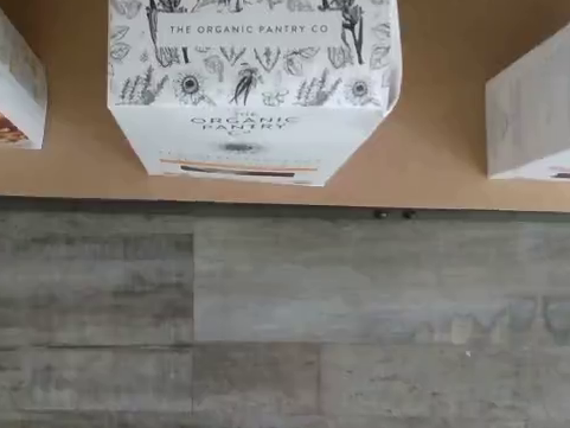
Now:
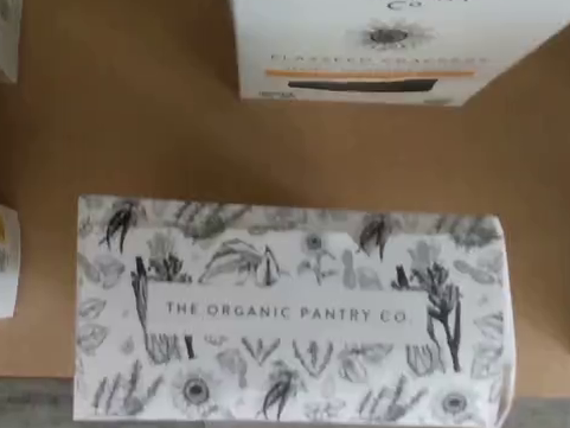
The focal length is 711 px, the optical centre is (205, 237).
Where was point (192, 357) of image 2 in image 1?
[187, 62]
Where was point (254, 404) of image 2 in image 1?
[229, 93]
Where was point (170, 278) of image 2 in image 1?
[172, 10]
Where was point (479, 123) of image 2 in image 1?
out of view
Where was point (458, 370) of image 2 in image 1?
[361, 63]
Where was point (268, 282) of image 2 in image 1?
[237, 10]
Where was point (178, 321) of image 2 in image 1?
[177, 38]
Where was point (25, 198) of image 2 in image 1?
[50, 56]
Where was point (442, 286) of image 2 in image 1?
[351, 7]
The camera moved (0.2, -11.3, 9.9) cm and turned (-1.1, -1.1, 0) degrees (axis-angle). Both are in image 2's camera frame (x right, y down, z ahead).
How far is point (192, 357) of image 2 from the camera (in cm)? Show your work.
In image 1: (187, 62)
Lens distortion: small
Without the rotation = (187, 62) rotated by (1.1, 1.1, 0) degrees = (201, 48)
Disparity in y = 48 − 357 = -309 px
Pixels from centre = 48 − 237 = -189 px
Depth = (focal length × move down − pixels from centre × move ahead) / disparity = (711 × (-11.3) − (-189) × 9.9) / (-309) = (-8034.3 − (-1871.1)) / (-309) = -6163.2 / (-309) = 19.9 cm
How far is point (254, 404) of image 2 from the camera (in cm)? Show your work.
In image 1: (229, 93)
Lens distortion: small
Without the rotation = (229, 93) rotated by (1.1, 1.1, 0) degrees = (243, 79)
Disparity in y = 79 − 404 = -325 px
Pixels from centre = 79 − 237 = -158 px
Depth = (focal length × move down − pixels from centre × move ahead) / disparity = (711 × (-11.3) − (-158) × 9.9) / (-325) = (-8034.3 − (-1564.2)) / (-325) = -6470.1 / (-325) = 19.9 cm
